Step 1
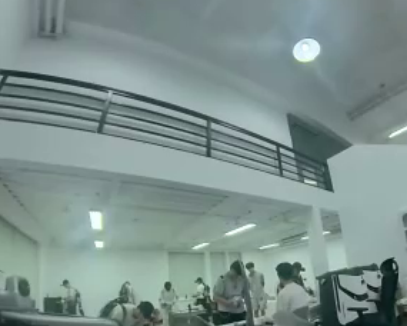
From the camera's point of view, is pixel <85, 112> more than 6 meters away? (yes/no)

no

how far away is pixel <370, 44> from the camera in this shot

about 4.77 meters

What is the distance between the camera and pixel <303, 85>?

about 6.05 meters

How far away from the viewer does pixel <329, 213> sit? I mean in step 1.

about 4.52 meters

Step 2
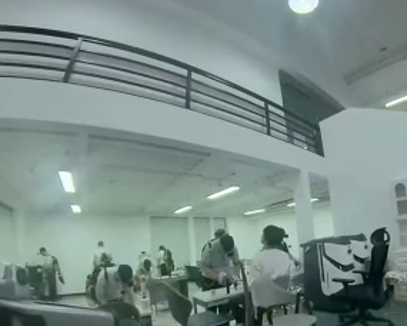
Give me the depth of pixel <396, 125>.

about 3.31 meters

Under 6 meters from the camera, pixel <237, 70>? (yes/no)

yes

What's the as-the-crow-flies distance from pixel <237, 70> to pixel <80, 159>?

about 3.42 meters

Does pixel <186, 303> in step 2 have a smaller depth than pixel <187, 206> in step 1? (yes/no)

yes

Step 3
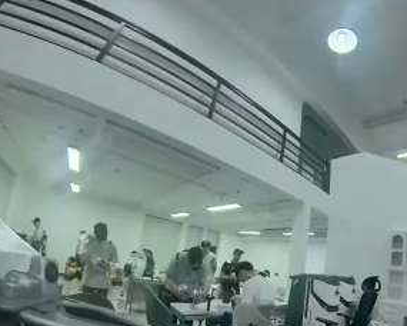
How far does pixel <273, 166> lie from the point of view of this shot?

about 3.58 meters

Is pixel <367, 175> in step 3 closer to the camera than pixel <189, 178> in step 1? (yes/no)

no

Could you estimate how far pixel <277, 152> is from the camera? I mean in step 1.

about 4.54 meters

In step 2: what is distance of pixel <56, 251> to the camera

about 6.00 meters

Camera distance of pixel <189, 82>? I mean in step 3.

about 3.40 meters

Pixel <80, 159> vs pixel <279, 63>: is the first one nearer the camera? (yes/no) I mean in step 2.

yes

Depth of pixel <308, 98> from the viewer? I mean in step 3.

about 5.39 meters

